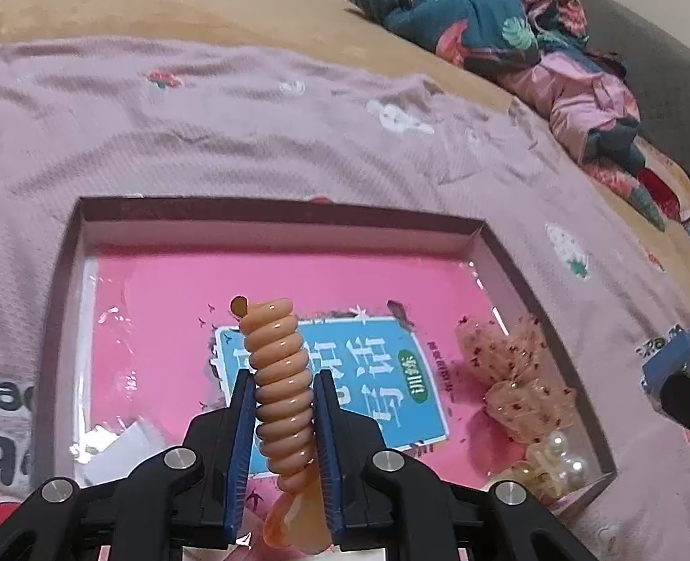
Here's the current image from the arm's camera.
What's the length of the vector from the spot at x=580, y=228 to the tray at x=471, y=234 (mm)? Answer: 244 mm.
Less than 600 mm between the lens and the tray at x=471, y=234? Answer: Yes.
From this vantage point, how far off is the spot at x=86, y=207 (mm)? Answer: 189 mm.
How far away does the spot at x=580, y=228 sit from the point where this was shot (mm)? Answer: 457 mm.
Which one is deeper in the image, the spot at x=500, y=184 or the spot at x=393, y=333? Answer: The spot at x=500, y=184.
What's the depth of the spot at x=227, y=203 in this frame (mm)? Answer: 231 mm.
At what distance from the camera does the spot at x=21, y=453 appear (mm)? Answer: 121 mm.
